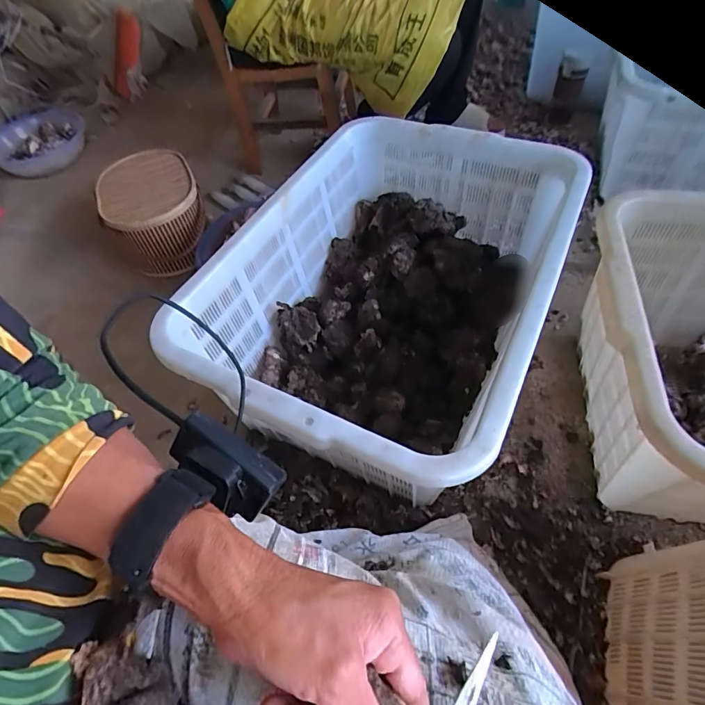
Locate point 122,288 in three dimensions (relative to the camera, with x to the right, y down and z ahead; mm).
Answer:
(-609, -169, 1145)

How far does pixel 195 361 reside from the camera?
516 millimetres

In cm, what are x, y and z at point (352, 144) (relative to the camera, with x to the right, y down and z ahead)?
(-0.1, -39.9, 83.0)

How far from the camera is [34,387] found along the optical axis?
0.228 meters

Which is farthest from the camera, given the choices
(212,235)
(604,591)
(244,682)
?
(212,235)

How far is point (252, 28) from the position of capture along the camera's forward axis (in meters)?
0.850

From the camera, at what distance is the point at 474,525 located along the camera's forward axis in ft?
2.157

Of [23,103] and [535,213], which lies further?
[23,103]

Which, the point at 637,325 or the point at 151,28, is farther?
the point at 151,28

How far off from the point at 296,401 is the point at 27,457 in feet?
0.908

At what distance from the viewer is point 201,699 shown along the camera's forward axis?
247 millimetres

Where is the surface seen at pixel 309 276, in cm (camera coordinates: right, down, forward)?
(-8.3, -14.8, 84.0)

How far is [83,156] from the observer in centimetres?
133.2

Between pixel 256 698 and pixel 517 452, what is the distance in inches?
22.55

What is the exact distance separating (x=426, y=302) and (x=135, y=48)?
1.513 meters

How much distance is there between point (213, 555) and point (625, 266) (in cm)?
57.6

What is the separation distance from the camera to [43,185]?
1.267 m

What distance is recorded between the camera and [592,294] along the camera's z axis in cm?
76.5

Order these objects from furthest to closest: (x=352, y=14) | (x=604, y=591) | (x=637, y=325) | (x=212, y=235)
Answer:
(x=212, y=235) → (x=352, y=14) → (x=604, y=591) → (x=637, y=325)

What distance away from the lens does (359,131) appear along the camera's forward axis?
82.9 centimetres

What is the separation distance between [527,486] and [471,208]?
552mm

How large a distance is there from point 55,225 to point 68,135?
0.355 meters

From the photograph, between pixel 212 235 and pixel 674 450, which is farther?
pixel 212 235
